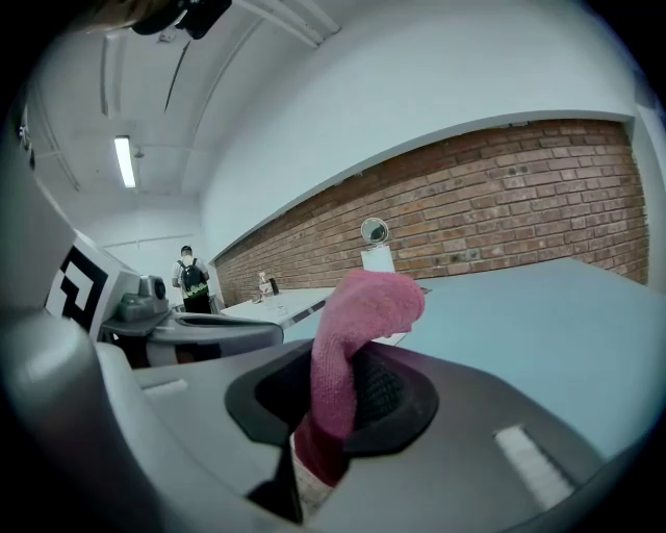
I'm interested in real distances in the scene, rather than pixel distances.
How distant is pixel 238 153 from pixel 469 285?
7.854 ft

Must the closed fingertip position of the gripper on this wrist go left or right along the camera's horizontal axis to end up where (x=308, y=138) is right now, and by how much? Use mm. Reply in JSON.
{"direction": "left", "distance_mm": 176}

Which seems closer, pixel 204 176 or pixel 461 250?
pixel 461 250

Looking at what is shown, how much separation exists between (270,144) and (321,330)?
1588mm

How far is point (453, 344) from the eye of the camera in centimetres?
24.8

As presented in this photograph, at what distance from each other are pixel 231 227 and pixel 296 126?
4.811ft

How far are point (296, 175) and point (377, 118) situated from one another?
629 mm

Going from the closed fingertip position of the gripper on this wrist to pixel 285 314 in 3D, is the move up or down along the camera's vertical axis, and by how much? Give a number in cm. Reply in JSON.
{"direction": "down", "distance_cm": 20.9}

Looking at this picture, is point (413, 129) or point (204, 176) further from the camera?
point (204, 176)

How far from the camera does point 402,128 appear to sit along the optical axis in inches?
22.55

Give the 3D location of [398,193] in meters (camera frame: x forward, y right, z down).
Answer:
(0.770, 0.331, -0.365)

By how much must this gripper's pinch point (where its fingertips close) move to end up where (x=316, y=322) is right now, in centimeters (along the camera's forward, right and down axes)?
(44.5, -6.3, 17.0)

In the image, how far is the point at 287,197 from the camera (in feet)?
3.52

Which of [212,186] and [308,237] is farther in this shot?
[212,186]

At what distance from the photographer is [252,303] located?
44.16 inches

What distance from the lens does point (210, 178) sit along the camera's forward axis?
89.34 inches

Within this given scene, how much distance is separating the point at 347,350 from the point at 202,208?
424.7 cm

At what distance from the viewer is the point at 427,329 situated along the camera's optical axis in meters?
0.33

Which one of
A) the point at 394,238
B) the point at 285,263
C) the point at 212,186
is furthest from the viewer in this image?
the point at 212,186

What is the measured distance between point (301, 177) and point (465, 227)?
1003 mm

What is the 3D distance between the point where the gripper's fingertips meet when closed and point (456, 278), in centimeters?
76.1

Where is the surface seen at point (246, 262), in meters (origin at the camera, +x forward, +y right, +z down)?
(1.956, -1.214, 0.020)

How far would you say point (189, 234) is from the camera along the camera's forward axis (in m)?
2.69

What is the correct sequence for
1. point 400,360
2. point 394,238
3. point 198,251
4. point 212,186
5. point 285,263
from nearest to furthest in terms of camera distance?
point 400,360
point 394,238
point 285,263
point 212,186
point 198,251

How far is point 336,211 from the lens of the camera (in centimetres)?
101.2

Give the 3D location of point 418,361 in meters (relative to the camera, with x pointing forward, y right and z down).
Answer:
(0.063, 0.040, 0.049)

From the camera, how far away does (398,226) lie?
0.80 m
